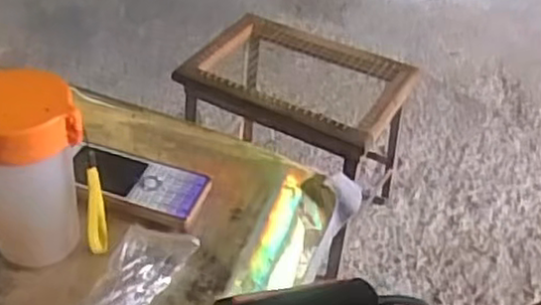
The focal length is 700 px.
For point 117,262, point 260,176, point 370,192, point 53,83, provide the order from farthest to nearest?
point 370,192
point 260,176
point 117,262
point 53,83

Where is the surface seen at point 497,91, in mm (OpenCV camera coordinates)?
(553, -148, 1726)

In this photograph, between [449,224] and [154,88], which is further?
[154,88]

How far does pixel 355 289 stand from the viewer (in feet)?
1.01

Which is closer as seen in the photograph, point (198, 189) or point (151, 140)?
point (198, 189)

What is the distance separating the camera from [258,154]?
0.61 meters

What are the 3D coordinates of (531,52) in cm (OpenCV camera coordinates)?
(67.6, -26.0, 183.9)

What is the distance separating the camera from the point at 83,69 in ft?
5.41

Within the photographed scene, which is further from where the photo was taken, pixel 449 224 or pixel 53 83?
pixel 449 224

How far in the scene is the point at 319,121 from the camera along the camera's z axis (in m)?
1.05

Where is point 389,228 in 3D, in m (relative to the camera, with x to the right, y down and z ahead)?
(0.223, 0.141, 1.319)

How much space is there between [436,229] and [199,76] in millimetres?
550

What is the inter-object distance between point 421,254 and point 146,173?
82.4 centimetres

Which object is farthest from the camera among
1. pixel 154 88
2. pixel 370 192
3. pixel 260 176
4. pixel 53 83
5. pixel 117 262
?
pixel 154 88

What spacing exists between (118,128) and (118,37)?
127.6 cm

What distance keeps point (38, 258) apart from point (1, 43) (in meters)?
1.35

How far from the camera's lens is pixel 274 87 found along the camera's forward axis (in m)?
1.70

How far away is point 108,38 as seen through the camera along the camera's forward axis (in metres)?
1.83

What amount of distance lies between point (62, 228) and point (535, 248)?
104.6 cm

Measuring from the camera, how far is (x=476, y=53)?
182.5 cm

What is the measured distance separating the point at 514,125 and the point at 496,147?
98 mm

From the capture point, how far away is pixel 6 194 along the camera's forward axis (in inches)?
18.14

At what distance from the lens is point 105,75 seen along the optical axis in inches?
65.26
